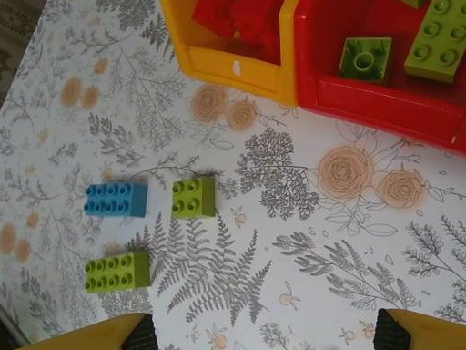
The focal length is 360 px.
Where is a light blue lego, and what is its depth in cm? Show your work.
Location: (111, 199)
Endpoints: (115, 215), (116, 183)
Span in pixels = √((116 − 115)² + (215 − 183)²) = 32 px
True span ≈ 3.1 cm
Distance = focal length × true span ÷ span in pixels = 360 × 3.1 ÷ 32 = 34.9 cm
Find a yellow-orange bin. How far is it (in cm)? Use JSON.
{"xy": [210, 57], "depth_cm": 28.3}
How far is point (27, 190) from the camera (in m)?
0.44
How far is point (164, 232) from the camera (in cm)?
33.0
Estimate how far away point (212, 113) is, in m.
0.33
